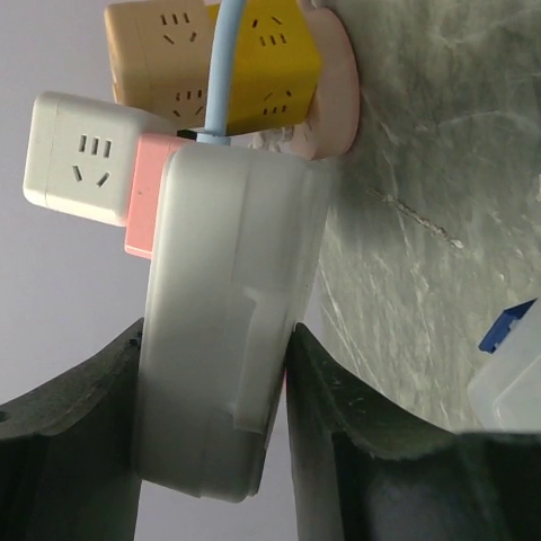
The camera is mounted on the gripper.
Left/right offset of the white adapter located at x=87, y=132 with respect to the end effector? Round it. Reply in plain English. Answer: Maybe 6 centimetres left.
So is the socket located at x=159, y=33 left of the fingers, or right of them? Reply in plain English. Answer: Left, judging by the image.
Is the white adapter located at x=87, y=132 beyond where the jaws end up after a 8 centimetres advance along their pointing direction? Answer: Yes
